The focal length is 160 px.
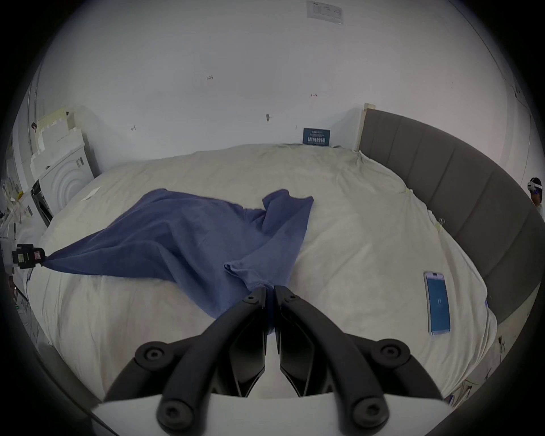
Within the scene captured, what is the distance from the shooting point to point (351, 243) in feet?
1.074

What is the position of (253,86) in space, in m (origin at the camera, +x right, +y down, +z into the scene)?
(-0.107, -0.748, 0.709)

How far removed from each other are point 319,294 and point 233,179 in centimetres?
45.8

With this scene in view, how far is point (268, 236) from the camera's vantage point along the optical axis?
0.325 m

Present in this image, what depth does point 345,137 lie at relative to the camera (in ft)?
2.995

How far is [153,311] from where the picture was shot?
0.207 meters

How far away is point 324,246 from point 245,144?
842 mm

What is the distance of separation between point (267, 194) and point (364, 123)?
0.789 m

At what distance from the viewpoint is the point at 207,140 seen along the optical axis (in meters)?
0.900

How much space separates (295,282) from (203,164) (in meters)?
0.665

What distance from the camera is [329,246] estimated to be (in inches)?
12.78

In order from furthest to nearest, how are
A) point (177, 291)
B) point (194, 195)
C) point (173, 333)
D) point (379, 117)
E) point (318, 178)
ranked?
point (379, 117) → point (318, 178) → point (194, 195) → point (177, 291) → point (173, 333)

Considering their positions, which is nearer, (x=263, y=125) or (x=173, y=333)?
(x=173, y=333)

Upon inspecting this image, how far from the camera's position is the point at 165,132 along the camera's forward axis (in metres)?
0.823

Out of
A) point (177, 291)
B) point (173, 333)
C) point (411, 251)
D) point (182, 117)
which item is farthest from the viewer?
point (182, 117)

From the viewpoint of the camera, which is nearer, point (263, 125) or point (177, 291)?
point (177, 291)

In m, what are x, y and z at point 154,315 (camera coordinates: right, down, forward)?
(-0.212, 0.173, 0.203)

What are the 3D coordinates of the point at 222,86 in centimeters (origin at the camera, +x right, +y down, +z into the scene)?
(-29.0, -75.4, 69.3)

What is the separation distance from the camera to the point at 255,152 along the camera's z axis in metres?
0.780

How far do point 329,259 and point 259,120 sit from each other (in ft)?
2.880

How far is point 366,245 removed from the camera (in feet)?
1.052

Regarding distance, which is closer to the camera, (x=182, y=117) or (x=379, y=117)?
(x=379, y=117)

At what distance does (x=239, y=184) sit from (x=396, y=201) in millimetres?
530
